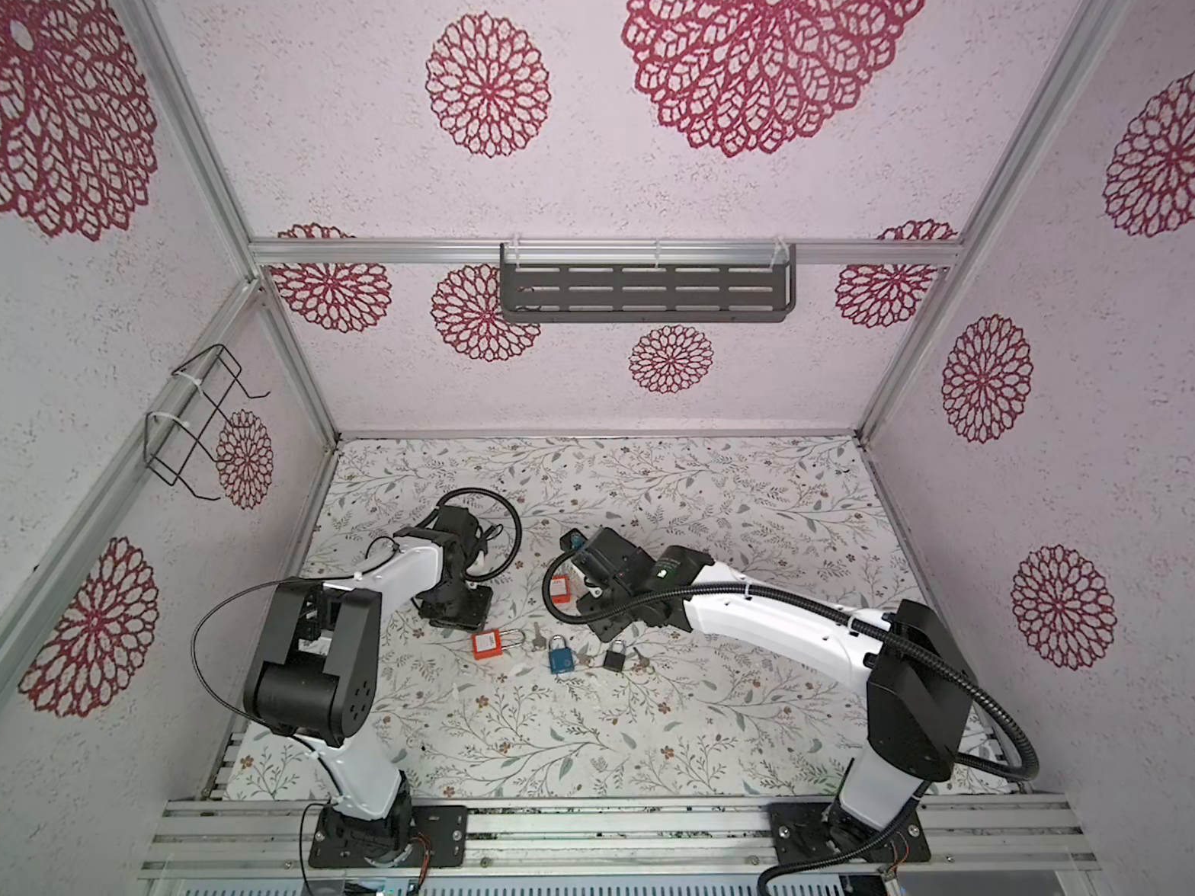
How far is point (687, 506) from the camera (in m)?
1.118
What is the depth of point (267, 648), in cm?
49.2
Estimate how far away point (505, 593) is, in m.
0.995
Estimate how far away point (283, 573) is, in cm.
107.4
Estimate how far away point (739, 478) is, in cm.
116.4
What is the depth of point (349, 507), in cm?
111.6
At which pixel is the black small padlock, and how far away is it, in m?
(616, 662), 0.915 m
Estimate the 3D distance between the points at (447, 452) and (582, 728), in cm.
63.5
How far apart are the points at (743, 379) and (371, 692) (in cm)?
94.9
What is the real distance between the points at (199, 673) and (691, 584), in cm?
44.5
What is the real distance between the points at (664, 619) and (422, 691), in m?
0.481
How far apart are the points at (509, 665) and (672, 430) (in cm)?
63.9
